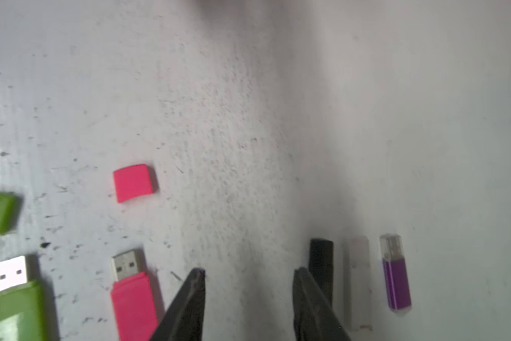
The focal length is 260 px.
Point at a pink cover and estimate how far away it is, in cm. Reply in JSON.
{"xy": [135, 183], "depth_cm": 14.3}
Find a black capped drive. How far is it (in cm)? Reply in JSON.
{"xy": [320, 261], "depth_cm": 17.2}
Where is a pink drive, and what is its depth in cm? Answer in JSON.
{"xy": [133, 309], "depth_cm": 13.2}
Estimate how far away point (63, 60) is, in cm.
15.0
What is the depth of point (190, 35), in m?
0.179
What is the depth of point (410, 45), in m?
0.260
